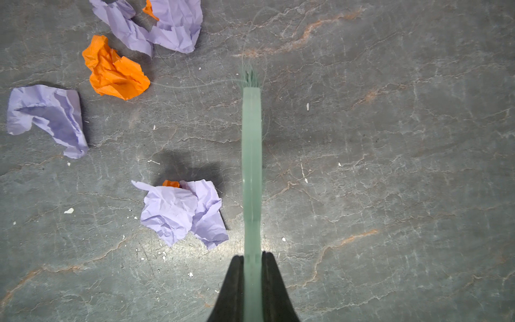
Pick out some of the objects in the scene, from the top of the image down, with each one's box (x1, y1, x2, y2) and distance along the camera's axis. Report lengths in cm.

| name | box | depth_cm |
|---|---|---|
| crumpled purple paper | [89, 0, 153, 57] | 20.1 |
| crumpled purple paper | [150, 0, 203, 53] | 18.9 |
| crumpled orange paper | [82, 35, 150, 100] | 21.3 |
| crumpled purple paper | [132, 180, 228, 250] | 20.9 |
| crumpled orange paper | [162, 180, 180, 188] | 22.3 |

